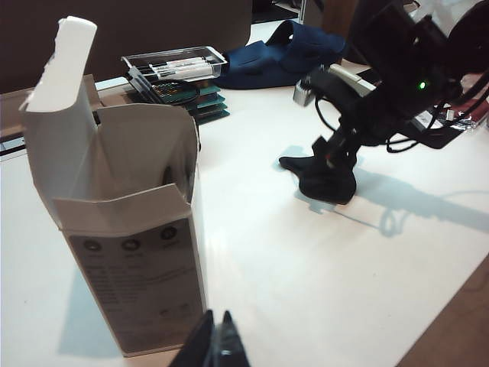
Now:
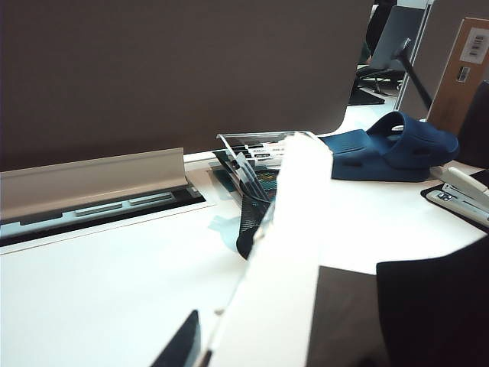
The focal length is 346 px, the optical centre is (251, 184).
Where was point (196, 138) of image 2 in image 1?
[105, 64]
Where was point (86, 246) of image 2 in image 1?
[13, 166]
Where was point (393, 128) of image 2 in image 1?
[290, 37]
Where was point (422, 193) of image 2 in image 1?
hidden
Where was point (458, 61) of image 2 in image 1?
out of view
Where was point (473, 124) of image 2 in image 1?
[362, 26]
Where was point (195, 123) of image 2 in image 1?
[100, 49]
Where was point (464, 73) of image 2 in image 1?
out of view
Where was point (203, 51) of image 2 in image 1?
out of view
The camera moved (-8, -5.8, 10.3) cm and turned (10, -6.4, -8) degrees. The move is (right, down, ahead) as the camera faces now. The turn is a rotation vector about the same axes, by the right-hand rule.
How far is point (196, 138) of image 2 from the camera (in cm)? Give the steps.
Same point in image 1: (105, 64)
Lens distortion: small
Corrected for the turn = (105, 64) rotated by (-10, 6.4, 8) degrees = (167, 117)
Disparity in x = 167 - 196 = -29 px
Pixels from centre = 167 - 251 = -84 px
Depth = (focal length * move right - pixels from centre * move ahead) / disparity = (346 * (-8) - (-84) * 10.3) / (-29) = (-2768 - (-865.2)) / (-29) = -1902.8 / (-29) = 65.6 cm
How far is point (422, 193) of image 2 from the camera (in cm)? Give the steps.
Same point in image 1: hidden, so can't triangulate
Depth by eye ≈ 65.7 cm
